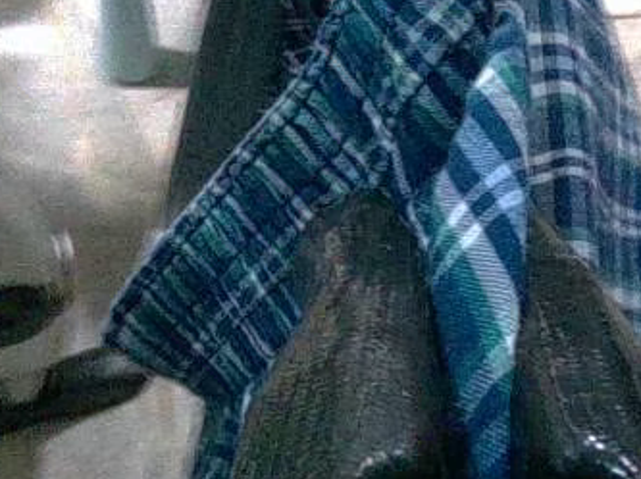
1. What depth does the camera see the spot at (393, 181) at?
About 3.5 inches
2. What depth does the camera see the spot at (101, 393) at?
About 34.1 inches
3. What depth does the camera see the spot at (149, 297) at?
About 4.7 inches
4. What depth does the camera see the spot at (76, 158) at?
About 40.4 inches
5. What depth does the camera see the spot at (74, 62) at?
About 43.1 inches
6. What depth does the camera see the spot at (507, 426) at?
About 2.4 inches
